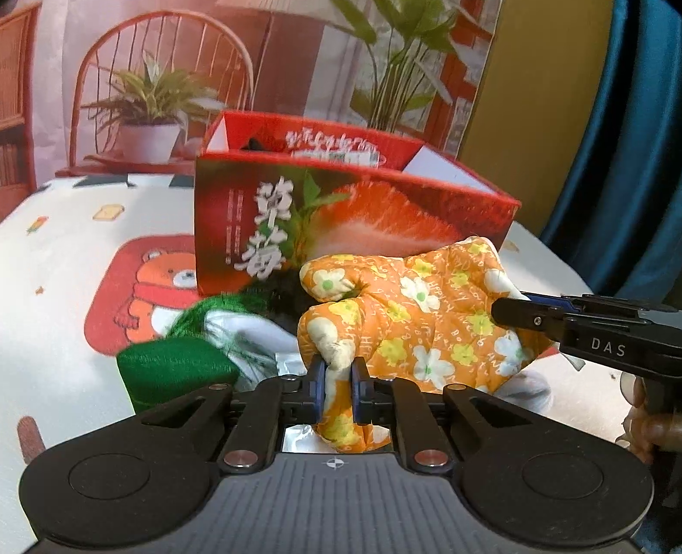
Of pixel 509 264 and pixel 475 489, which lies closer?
pixel 475 489

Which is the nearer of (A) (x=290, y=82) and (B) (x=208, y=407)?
(B) (x=208, y=407)

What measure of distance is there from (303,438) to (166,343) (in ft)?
0.319

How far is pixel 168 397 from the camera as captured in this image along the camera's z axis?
0.143 metres

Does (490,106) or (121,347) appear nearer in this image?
(121,347)

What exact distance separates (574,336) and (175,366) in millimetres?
219

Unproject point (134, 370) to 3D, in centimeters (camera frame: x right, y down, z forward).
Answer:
(-10.9, 4.9, 13.8)

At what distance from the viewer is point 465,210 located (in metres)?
0.279

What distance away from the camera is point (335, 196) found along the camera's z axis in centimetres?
24.3

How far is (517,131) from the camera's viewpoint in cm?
68.7

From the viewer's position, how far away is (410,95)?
26.16 inches

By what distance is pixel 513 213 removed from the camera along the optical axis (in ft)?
0.972

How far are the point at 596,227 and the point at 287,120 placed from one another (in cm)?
68.1

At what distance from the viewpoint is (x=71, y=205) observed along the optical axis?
13.72 inches

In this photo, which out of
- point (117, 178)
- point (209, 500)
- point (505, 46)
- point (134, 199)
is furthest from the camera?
point (505, 46)

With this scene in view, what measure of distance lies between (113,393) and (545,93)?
3.237 ft

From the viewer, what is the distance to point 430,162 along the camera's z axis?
0.452m

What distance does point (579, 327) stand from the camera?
0.453 feet

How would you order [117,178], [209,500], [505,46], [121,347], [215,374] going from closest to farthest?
[209,500], [215,374], [121,347], [117,178], [505,46]

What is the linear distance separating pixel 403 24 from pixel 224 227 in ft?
2.199

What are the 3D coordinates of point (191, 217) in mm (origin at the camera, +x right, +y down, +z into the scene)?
(-194, -78, 379)

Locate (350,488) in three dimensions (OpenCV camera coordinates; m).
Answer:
(0.002, 0.039, 0.050)

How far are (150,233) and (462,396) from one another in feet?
1.226
